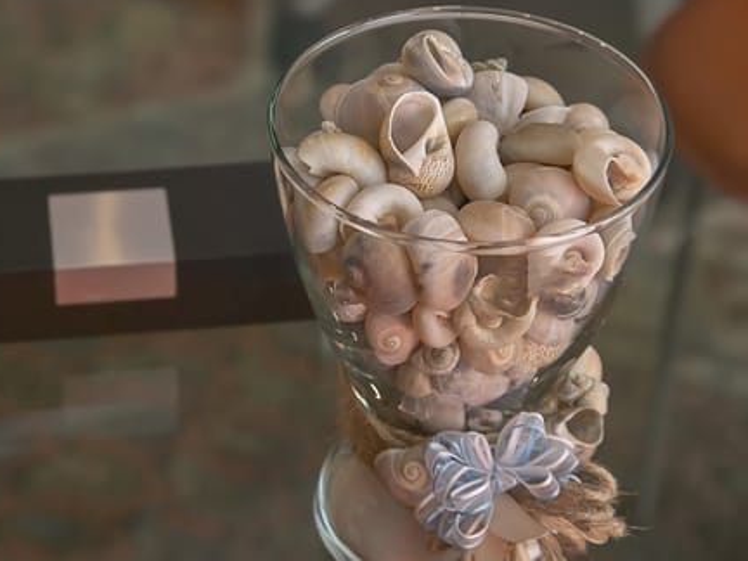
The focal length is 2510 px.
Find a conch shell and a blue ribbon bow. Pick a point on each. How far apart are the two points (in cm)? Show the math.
Conch shell: pixel (418, 144), depth ~ 66.5 cm
Blue ribbon bow: pixel (489, 475), depth ~ 68.0 cm
Gap across the image ~ 9.1 cm
Depth gap = 68.0 - 66.5 = 1.5 cm
Distance = sqrt(gap across the image**2 + depth gap**2) = sqrt(9.1**2 + 1.5**2) = 9.2 cm
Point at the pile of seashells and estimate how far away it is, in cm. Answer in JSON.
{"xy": [464, 199], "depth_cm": 67.7}
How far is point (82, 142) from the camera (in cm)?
89.2
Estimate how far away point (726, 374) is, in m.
0.807
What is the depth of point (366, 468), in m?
0.729
